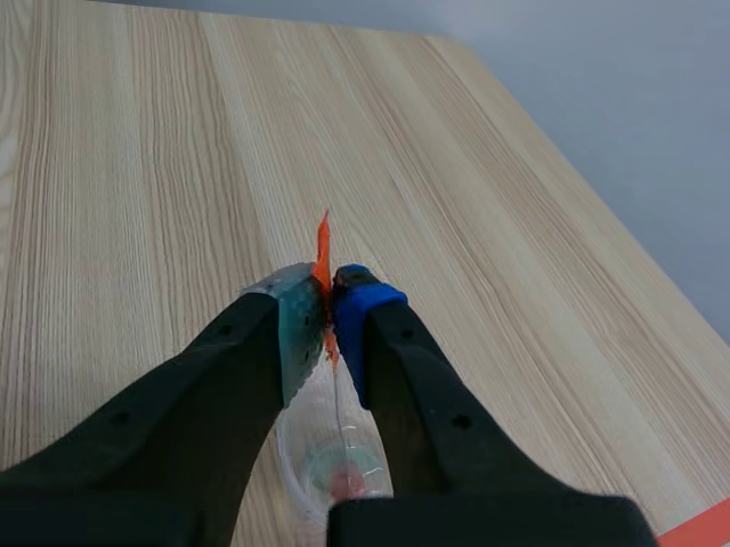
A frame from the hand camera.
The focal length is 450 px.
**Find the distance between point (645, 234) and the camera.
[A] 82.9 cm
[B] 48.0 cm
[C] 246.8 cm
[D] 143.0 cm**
A

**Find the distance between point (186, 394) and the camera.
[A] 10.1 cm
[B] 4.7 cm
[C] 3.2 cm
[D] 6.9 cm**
D

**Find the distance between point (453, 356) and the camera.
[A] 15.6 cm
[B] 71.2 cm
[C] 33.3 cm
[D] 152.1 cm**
C

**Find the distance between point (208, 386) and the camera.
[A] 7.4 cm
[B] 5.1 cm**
A

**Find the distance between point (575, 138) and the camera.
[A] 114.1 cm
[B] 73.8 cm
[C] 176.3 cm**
B

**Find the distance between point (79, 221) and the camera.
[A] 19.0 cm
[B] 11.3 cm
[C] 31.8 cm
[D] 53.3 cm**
C

